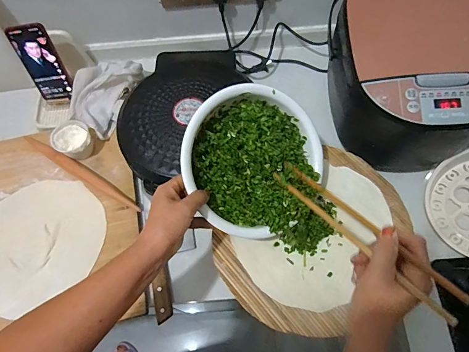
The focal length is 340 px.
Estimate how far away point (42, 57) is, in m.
0.72
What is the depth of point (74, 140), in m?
0.68
